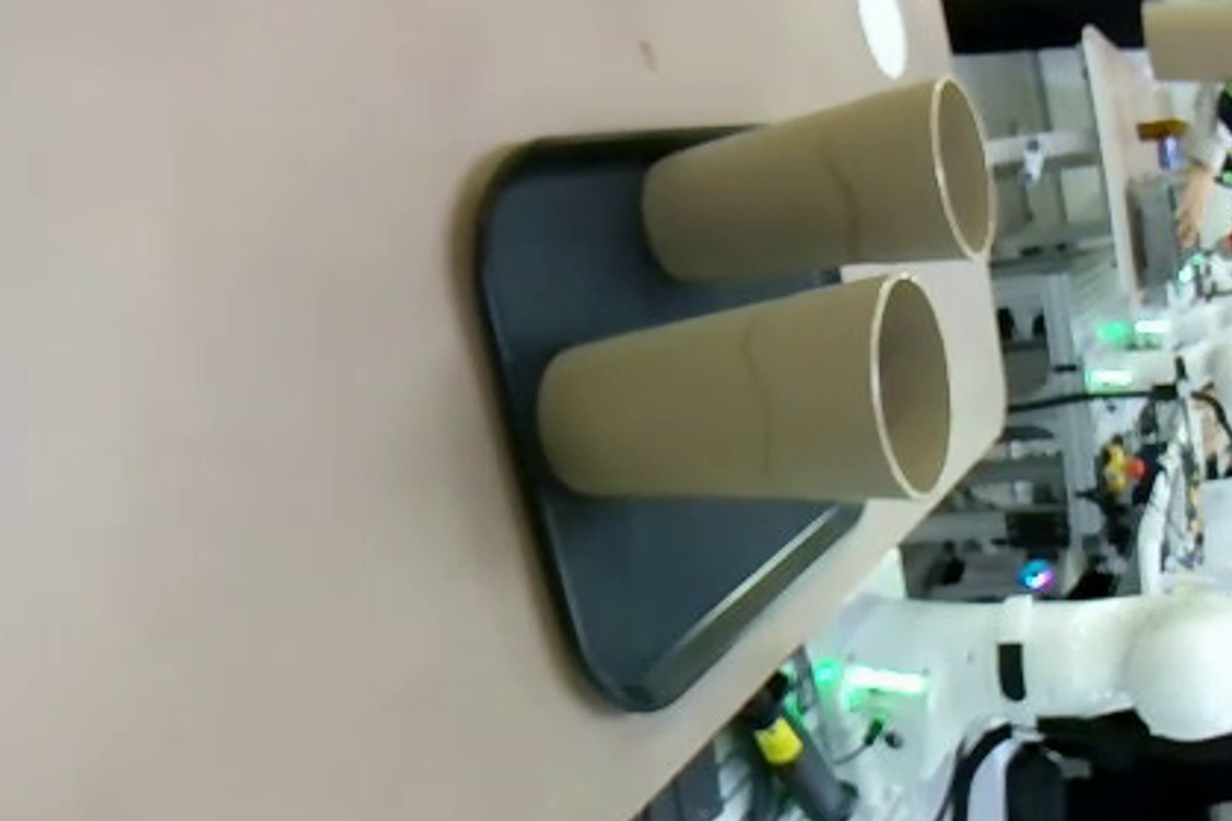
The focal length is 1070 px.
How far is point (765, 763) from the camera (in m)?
0.905
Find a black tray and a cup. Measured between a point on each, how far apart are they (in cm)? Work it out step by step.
Black tray: pixel (657, 578), depth ≈ 51.6 cm
Cup: pixel (880, 175), depth ≈ 44.2 cm
Offset across the image ≈ 20.3 cm
Depth offset = 51.6 − 44.2 = 7.4 cm
Distance = √(offset across the image² + depth offset²) = √(20.3² + 7.4²) = 21.6 cm
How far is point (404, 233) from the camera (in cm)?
37.4
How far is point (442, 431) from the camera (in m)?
0.392
